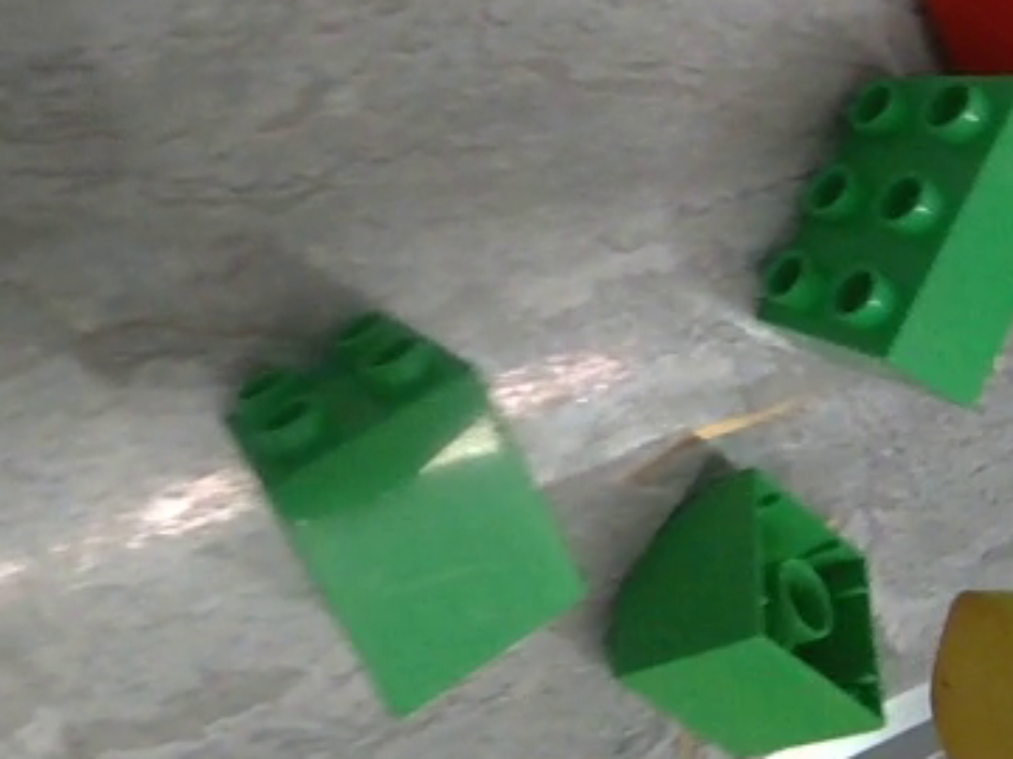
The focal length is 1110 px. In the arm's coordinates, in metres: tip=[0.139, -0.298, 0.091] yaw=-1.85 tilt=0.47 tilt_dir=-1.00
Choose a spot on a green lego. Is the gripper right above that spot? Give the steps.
Green lego: at (392, 470)
Spot straight below the gripper: (258, 488)
Gap right in the picture: about 0.017 m
Gap up in the picture: about 0.002 m
Picture right, in the arm's axes = (cos(yaw), sin(yaw)) = (cos(-1.85), sin(-1.85)) = (-0.276, -0.961)
Picture up, in the arm's axes = (-sin(yaw), cos(yaw)) = (0.961, -0.276)
Move = gap right * picture right + gap up * picture up = 0.017 * (-0.276, -0.961) + 0.002 * (0.961, -0.276) = (-0.003, -0.017) m
New position = tip + move = (0.139, -0.298) + (-0.003, -0.017) = (0.136, -0.315) m
Length of the move = sqrt((-0.003)^2 + (-0.017)^2) = 0.017 m
Lined up (within 0.02 m)? 0.017 < 0.02, so yes
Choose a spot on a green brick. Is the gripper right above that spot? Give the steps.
Green brick: at (741, 636)
Spot straight below the gripper: (258, 488)
Gap right in the picture: about 0.073 m
Gap up in the picture: about -0.030 m
Picture right, in the arm's axes = (cos(yaw), sin(yaw)) = (cos(-1.85), sin(-1.85)) = (-0.276, -0.961)
Picture up, in the arm's axes = (-sin(yaw), cos(yaw)) = (0.961, -0.276)
Move = gap right * picture right + gap up * picture up = 0.073 * (-0.276, -0.961) + (-0.030) * (0.961, -0.276) = (-0.049, -0.062) m
New position = tip + move = (0.139, -0.298) + (-0.049, -0.062) = (0.090, -0.360) m
Length of the move = sqrt((-0.049)^2 + (-0.062)^2) = 0.079 m
Lined up (within 0.02 m)? 0.079 >= 0.02, so no
